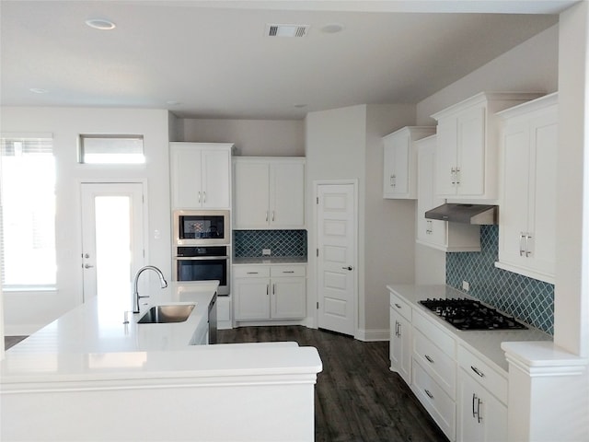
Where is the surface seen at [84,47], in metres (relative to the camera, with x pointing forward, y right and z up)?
(3.36, -1.64, 1.35)

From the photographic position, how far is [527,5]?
2037 millimetres

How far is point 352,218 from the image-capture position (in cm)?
550

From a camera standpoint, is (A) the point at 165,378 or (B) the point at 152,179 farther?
(B) the point at 152,179

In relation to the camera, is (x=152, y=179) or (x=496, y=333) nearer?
(x=496, y=333)

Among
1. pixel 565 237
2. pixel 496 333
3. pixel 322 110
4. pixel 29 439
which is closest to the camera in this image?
pixel 29 439

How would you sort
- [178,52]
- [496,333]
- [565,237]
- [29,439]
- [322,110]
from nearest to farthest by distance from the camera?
[29,439] → [565,237] → [496,333] → [178,52] → [322,110]

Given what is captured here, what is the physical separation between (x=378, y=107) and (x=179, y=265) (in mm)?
3314

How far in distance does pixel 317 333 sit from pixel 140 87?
3.71 meters

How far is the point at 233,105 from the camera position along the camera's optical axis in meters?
5.46

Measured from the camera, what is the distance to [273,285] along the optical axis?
19.9 ft

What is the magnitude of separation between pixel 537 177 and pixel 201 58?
271cm

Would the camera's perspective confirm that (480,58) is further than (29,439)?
Yes

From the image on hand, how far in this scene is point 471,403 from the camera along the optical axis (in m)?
2.77

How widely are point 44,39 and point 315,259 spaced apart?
395 cm

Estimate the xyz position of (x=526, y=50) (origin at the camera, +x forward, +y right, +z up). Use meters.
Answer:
(3.18, 1.72, 1.26)

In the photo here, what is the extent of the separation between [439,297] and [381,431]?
4.35ft

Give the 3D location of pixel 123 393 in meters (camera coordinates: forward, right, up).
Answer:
(1.73, -0.69, -0.70)

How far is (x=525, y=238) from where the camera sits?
2.62 metres

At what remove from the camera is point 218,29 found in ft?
9.85

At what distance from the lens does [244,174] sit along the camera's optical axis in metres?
6.17

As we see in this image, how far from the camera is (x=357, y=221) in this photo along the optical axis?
5.46 m

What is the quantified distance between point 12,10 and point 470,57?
3.35 meters
